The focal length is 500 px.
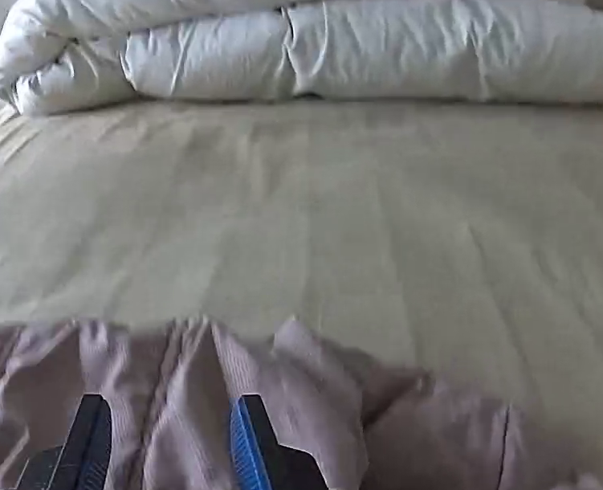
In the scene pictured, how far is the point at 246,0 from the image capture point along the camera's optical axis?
2.050 ft

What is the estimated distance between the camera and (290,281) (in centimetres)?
35.9

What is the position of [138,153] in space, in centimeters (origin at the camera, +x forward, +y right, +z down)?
(54.5, -18.3, -10.7)

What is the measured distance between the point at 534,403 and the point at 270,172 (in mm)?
330

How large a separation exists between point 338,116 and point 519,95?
265mm

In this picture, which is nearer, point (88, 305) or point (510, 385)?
point (510, 385)

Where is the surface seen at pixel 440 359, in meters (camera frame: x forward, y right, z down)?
(0.295, 0.088, 0.067)

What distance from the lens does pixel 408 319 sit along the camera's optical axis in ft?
1.066

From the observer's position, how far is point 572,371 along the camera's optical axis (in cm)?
28.1

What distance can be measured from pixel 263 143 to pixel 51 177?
24.6 cm

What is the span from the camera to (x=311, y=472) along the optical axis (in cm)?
8.6

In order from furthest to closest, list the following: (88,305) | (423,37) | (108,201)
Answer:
(423,37)
(108,201)
(88,305)

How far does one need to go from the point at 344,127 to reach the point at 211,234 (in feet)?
0.839

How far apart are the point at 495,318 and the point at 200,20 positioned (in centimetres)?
56.0

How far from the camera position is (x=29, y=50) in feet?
2.177

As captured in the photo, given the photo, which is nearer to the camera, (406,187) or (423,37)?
(406,187)

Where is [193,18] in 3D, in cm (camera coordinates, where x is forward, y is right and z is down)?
(65.1, -13.8, -32.8)

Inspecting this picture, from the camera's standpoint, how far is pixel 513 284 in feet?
1.143

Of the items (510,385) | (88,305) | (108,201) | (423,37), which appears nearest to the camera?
(510,385)

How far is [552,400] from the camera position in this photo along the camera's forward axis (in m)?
0.264

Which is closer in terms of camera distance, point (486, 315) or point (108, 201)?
point (486, 315)

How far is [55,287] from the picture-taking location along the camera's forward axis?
35.5 cm

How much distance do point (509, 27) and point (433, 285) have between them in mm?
438
